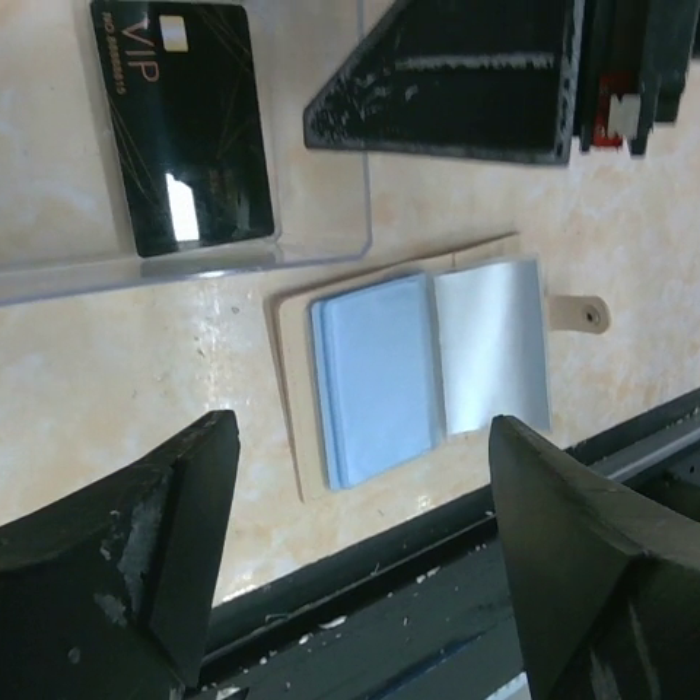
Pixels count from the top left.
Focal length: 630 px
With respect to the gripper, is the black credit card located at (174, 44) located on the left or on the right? Left!
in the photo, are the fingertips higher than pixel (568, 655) Yes.
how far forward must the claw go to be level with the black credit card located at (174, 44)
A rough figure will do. 6 in.
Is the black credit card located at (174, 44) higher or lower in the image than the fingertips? Higher.
